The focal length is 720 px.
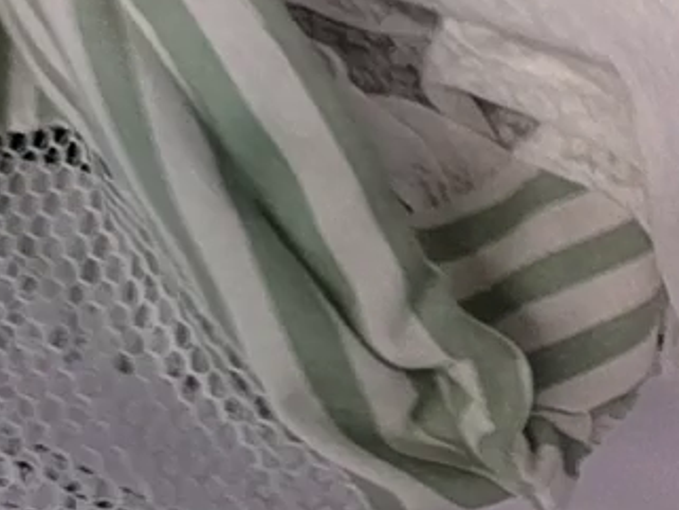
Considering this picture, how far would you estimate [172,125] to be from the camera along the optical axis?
4.49 inches

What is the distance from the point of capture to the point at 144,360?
0.159m

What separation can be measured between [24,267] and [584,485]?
0.378 metres

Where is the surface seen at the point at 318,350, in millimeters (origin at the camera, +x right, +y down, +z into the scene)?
(-3, 15, 116)

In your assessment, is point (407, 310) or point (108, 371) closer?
point (407, 310)

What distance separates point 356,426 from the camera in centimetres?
12.4

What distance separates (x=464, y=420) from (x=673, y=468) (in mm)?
338

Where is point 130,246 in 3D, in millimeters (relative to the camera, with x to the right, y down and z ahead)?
(-48, -2, 162)

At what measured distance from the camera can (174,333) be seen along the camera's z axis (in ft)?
0.529

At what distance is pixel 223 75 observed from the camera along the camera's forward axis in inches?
4.42

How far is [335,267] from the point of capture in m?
0.115

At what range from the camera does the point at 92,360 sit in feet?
0.510

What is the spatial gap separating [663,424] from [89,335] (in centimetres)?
33.8

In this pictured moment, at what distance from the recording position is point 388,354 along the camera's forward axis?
4.58 inches

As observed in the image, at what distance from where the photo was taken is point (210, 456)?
6.34 inches

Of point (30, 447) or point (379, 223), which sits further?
point (30, 447)

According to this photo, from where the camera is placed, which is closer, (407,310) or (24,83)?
(407,310)

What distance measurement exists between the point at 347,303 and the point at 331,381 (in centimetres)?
1.4

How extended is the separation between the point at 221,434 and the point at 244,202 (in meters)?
0.068

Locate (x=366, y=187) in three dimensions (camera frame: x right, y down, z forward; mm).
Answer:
(4, -11, 115)

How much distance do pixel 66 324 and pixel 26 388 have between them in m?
0.017
